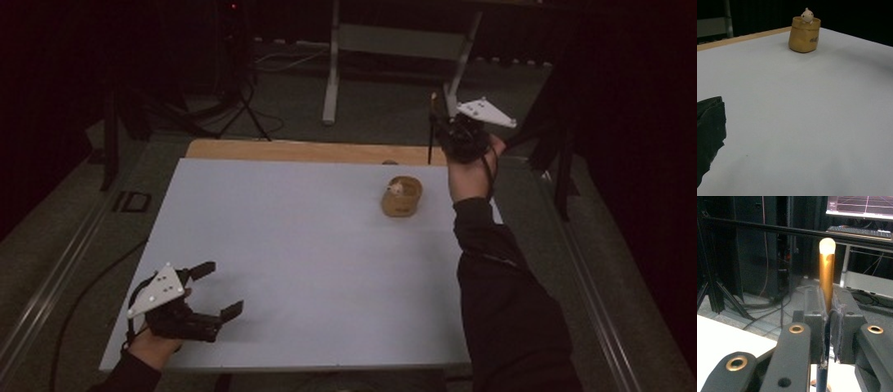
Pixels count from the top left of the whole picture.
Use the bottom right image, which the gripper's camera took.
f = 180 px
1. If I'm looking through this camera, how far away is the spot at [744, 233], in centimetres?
About 138.8 centimetres
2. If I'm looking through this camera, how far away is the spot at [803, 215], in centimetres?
About 174.5 centimetres
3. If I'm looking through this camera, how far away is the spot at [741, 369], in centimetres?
About 5.6 centimetres
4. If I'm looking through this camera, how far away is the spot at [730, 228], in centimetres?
About 129.5 centimetres
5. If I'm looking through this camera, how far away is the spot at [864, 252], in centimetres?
About 163.7 centimetres
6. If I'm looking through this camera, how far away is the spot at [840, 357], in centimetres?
About 8.1 centimetres
